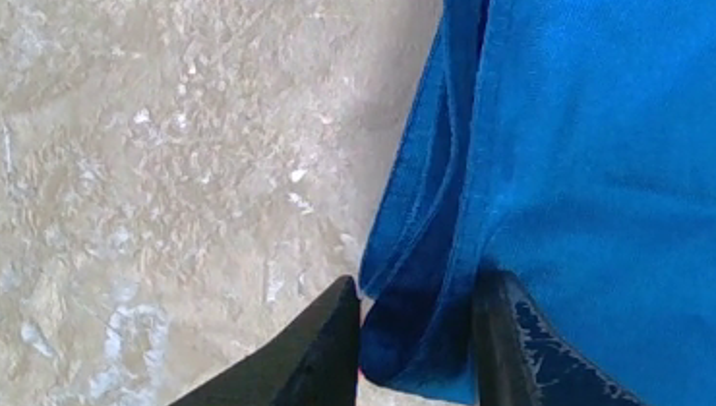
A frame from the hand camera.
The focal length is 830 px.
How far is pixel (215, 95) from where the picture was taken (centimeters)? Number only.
16.4
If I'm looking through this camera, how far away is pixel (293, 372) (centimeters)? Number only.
10.2
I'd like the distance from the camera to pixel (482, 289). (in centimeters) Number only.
14.5
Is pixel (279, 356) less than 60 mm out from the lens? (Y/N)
N
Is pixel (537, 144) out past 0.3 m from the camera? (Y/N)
N
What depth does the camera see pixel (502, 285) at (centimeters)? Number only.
14.1
